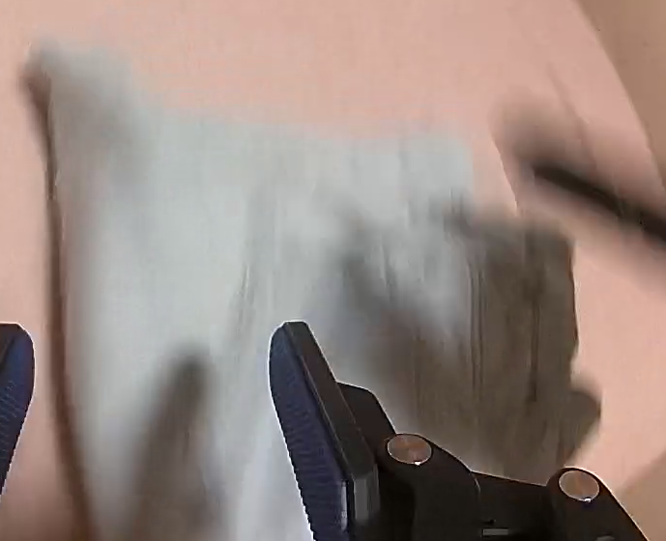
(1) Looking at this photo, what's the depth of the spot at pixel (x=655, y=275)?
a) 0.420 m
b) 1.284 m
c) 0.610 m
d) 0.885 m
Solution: c
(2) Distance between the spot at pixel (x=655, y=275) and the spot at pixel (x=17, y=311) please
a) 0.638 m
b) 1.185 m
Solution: a
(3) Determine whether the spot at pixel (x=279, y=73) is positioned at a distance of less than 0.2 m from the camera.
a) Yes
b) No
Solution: b
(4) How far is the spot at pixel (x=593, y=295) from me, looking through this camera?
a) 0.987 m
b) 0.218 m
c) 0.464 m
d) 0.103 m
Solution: c
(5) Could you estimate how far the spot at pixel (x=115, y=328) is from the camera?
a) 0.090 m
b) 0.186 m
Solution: b
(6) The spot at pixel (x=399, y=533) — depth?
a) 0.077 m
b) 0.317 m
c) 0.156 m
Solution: a
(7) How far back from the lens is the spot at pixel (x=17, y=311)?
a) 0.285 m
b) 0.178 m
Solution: b
